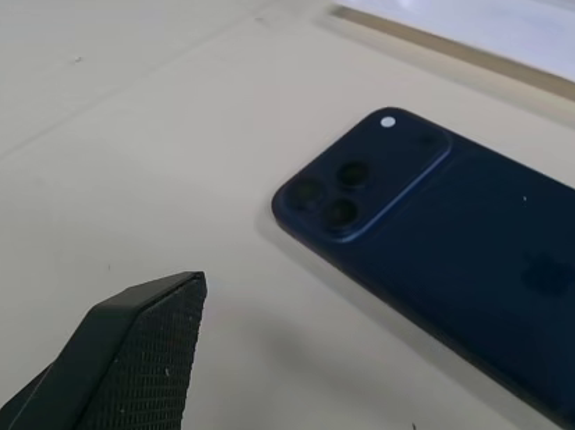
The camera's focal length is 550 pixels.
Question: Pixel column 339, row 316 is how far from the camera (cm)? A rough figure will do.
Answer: about 18 centimeters

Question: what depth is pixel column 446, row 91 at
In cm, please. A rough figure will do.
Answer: about 25 centimeters

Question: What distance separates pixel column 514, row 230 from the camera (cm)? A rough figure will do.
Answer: about 18 centimeters

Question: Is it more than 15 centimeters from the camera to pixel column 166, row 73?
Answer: yep

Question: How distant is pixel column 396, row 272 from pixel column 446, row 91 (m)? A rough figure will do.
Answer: about 0.11 meters

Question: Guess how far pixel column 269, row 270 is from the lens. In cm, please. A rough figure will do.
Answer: about 20 centimeters

